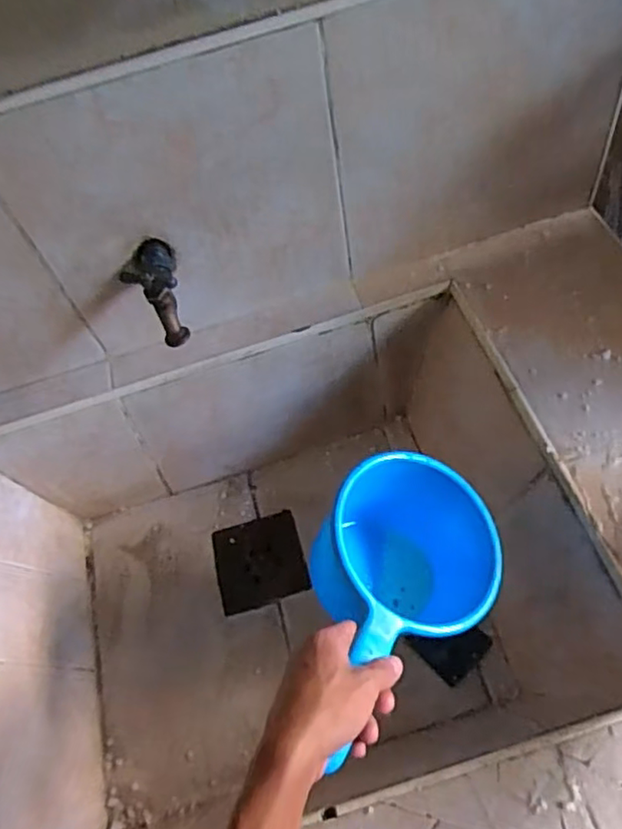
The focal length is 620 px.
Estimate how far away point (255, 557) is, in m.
0.74
